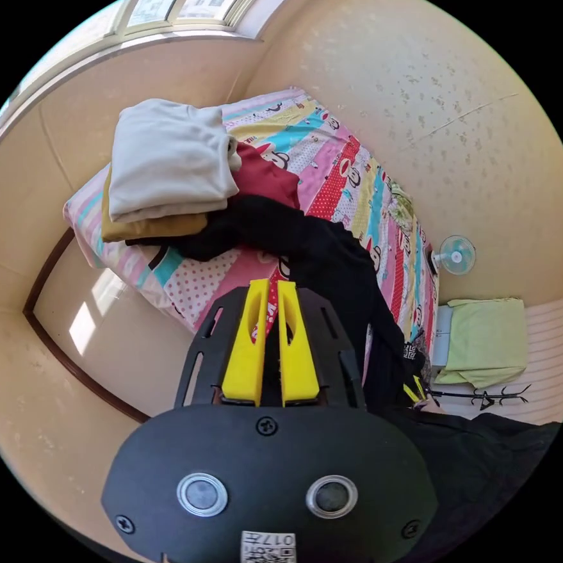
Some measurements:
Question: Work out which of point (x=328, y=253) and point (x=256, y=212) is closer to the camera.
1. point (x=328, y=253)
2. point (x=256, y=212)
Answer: 2.

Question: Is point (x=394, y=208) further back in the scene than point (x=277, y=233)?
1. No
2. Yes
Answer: 2.

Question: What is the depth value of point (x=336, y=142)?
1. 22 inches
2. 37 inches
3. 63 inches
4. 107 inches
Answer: 2.

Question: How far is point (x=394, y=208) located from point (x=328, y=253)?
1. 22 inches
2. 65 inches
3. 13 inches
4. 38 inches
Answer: 4.

